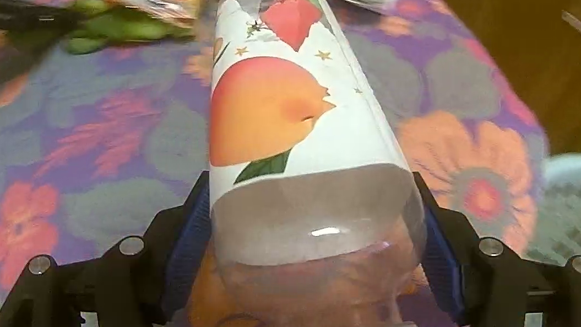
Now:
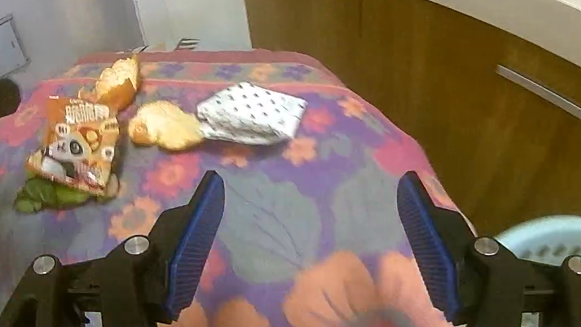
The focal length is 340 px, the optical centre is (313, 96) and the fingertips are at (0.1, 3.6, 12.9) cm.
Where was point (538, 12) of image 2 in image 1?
out of view
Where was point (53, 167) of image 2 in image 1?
out of view
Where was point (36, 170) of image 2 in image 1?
out of view
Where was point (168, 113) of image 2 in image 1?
out of view
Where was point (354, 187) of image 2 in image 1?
[448, 63]
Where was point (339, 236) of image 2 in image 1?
[438, 99]
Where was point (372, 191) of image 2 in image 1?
[464, 70]
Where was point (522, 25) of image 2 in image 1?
out of view
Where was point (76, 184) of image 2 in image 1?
[158, 14]
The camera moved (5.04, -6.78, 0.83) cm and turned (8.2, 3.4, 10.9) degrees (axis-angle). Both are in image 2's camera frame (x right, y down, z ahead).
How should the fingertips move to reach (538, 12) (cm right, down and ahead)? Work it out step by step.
In image 1: out of view, so can't triangulate
Depth ≈ 25.1 cm
Right of the camera ≈ 20.3 cm
Down from the camera ≈ -7.6 cm
Offset = (right, down, depth) - fingertips = (20.3, -7.6, 25.1) - (0.1, 3.6, 12.9) = (20.2, -11.2, 12.2) cm
Between the fingers? no
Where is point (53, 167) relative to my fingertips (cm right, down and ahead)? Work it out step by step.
In image 1: out of view, so can't triangulate
Depth ≈ 19.5 cm
Right of the camera ≈ -19.4 cm
Down from the camera ≈ 5.3 cm
Offset = (right, down, depth) - fingertips = (-19.4, 5.3, 19.5) - (0.1, 3.6, 12.9) = (-19.5, 1.7, 6.6) cm
Between the fingers? no
